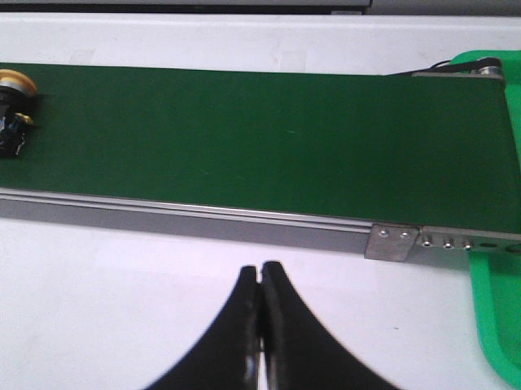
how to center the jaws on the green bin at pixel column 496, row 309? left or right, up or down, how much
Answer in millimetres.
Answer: 189 mm to the right; 137 mm down.
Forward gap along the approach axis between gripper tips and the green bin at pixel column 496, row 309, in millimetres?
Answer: 175 mm.
